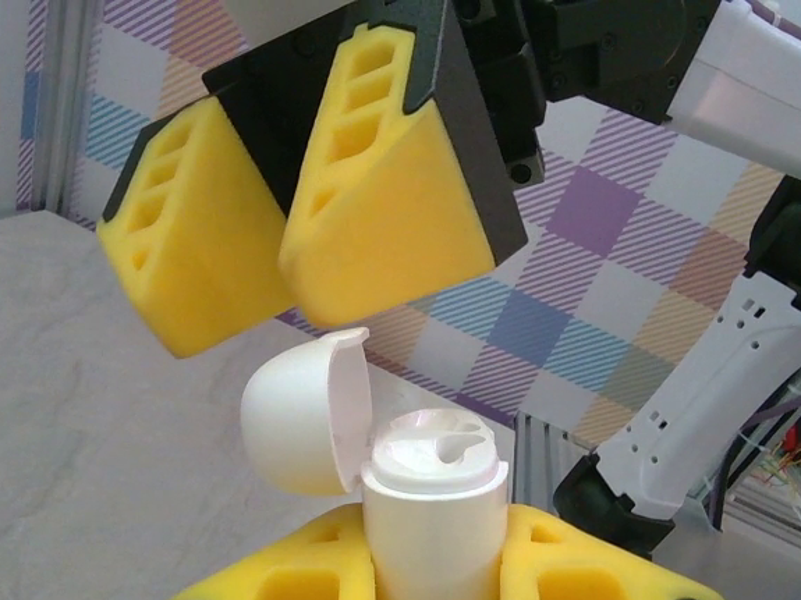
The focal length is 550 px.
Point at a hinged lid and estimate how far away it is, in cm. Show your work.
Pixel: (296, 419)
Edges: (306, 344), (306, 493)
Span in the image = 493 - 344 = 149 px
True span ≈ 2.0 cm
Depth = focal length × true span / span in the image = 550 × 2.0 / 149 = 7.4 cm
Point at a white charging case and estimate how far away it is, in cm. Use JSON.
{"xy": [429, 556], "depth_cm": 6.9}
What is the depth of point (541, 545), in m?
0.074
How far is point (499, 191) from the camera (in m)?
0.112
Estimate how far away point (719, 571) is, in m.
0.655
